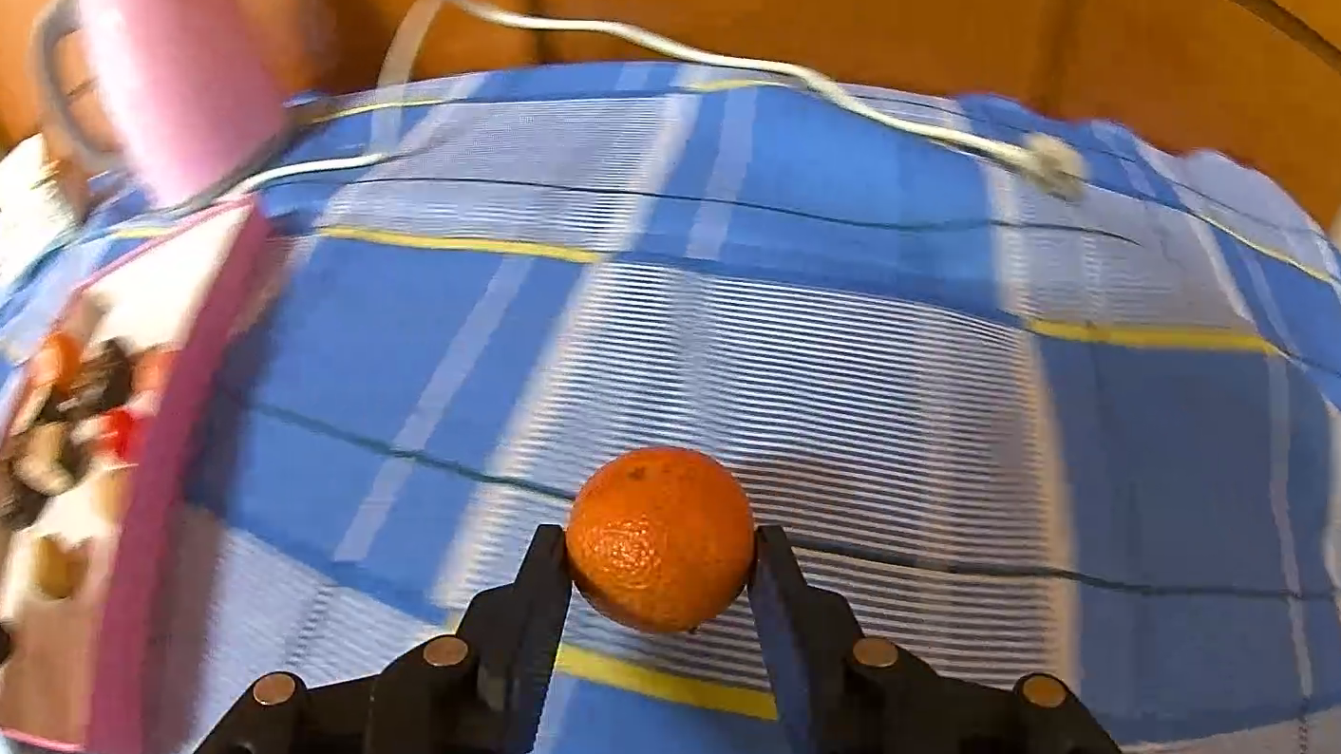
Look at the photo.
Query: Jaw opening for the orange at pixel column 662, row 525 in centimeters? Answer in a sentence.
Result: A gripper closing on the orange at pixel column 662, row 525 needs an opening of about 3.7 cm.
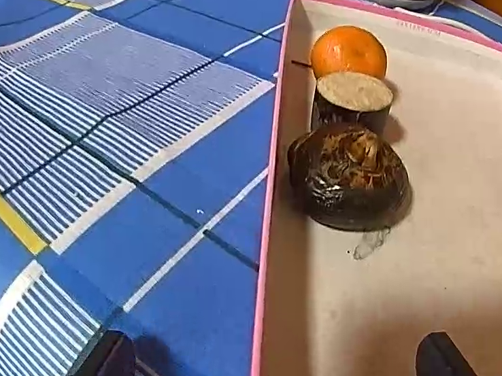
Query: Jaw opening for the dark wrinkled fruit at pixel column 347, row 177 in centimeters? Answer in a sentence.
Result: A gripper closing on the dark wrinkled fruit at pixel column 347, row 177 needs an opening of about 4.7 cm.
